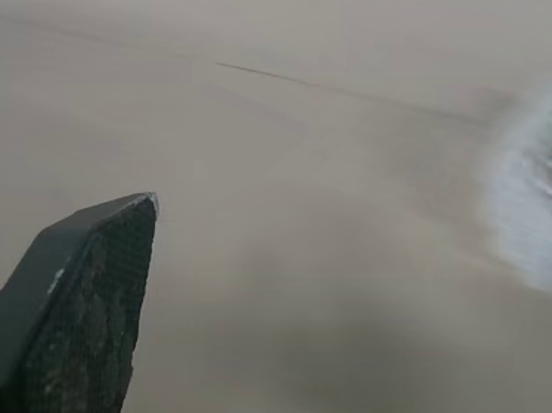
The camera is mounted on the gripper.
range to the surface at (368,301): 14 centimeters
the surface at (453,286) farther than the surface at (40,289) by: 8 centimeters
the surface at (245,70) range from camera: 21 centimeters
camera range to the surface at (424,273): 15 centimeters
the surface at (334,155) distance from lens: 18 centimeters
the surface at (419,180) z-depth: 17 centimeters
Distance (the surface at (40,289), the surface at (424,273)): 10 centimeters
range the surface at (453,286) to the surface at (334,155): 6 centimeters
